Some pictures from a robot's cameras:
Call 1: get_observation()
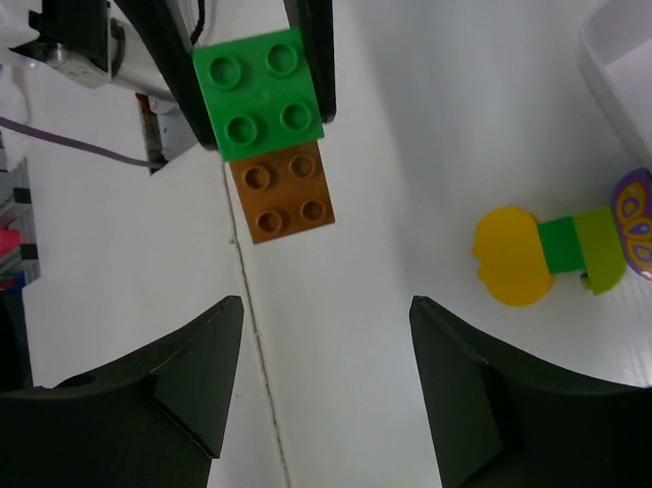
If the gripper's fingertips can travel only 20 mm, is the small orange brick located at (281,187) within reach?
no
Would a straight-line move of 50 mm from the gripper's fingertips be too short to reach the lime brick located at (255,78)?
yes
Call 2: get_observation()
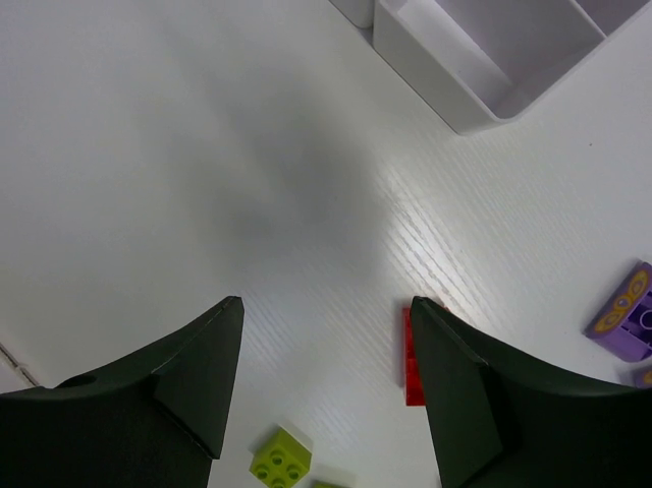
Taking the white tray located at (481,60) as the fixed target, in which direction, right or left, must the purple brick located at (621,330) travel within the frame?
left
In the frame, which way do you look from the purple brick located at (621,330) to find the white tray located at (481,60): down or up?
up
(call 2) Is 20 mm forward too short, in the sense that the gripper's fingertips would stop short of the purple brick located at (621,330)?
yes
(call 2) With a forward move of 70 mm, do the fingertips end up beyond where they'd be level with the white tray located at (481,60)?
no
